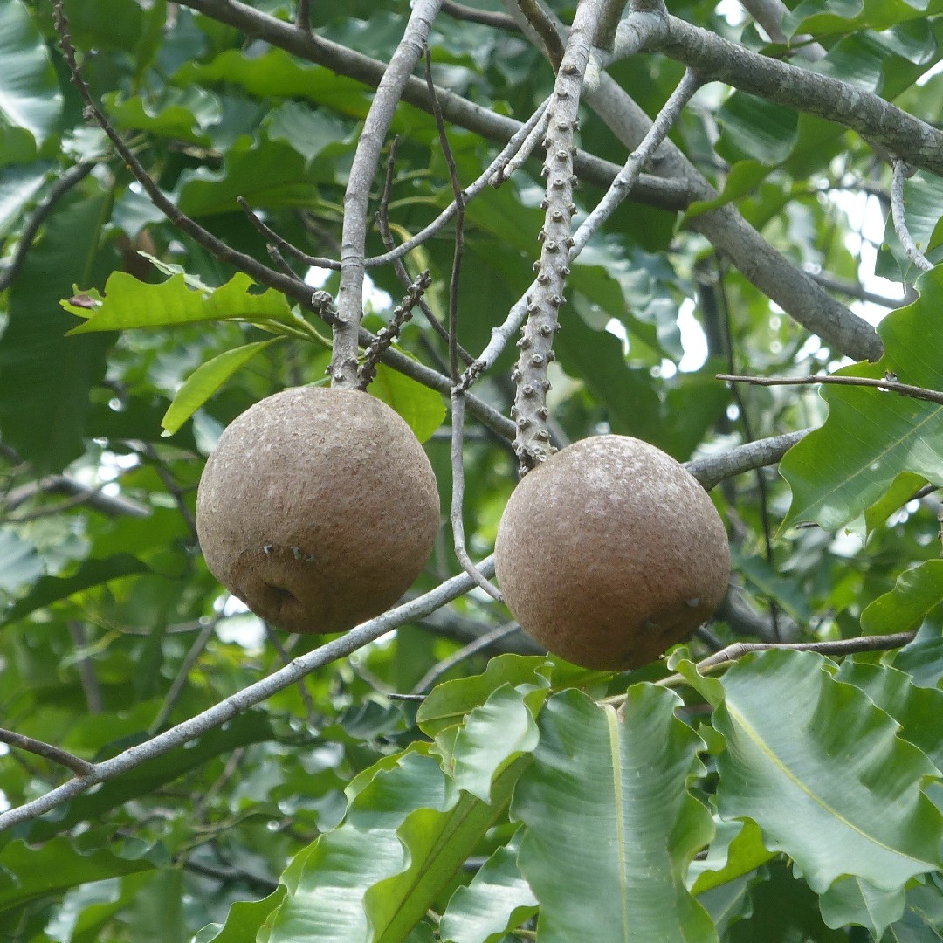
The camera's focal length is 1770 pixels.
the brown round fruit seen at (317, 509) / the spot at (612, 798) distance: 16 centimetres
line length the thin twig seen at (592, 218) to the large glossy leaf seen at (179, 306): 19 centimetres
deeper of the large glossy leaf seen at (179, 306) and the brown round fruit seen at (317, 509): the large glossy leaf
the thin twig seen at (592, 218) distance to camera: 80 centimetres
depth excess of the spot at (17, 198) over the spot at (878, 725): 49 centimetres
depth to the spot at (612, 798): 66 centimetres
